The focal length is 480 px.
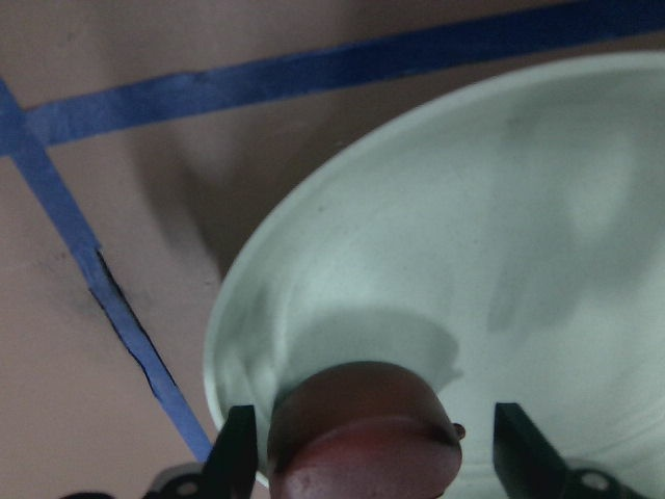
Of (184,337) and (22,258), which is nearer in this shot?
(22,258)

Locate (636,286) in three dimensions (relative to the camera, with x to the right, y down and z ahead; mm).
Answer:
(95, 12, 152)

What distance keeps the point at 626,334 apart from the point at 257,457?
0.131m

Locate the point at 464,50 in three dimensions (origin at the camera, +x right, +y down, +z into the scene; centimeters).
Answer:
(3.0, -4.6, 11.2)

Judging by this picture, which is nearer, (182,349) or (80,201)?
(80,201)

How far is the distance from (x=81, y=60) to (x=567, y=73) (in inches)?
4.16

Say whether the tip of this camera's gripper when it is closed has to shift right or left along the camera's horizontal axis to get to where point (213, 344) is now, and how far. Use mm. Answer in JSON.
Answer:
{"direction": "left", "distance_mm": 45}

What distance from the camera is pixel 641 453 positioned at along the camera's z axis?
7.64 inches

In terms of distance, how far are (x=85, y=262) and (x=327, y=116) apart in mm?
87

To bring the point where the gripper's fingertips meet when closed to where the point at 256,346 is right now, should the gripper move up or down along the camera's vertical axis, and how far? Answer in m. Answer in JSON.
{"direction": "up", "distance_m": 0.027}

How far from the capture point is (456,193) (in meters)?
0.131

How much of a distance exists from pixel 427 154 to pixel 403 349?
0.246ft

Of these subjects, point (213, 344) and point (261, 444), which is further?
point (261, 444)

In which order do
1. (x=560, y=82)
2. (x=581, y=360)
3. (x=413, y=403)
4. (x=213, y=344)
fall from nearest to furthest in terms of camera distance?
(x=560, y=82)
(x=213, y=344)
(x=413, y=403)
(x=581, y=360)

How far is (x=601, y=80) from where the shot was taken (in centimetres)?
9.7

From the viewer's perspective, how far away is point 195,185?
0.430ft

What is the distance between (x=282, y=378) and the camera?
0.167 meters

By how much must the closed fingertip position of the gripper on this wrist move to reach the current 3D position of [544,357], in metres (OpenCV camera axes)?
(0.062, -0.020, 0.010)

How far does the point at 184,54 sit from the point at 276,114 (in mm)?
25

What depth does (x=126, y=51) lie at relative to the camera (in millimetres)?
111

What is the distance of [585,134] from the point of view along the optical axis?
0.119 m

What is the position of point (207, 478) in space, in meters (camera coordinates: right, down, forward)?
(-0.030, 0.053, 0.110)

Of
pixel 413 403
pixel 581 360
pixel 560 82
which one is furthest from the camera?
pixel 581 360

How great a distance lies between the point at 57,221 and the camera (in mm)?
137

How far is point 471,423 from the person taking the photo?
19.3 centimetres

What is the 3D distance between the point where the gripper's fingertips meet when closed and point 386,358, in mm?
22

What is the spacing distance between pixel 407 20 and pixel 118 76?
0.225 feet
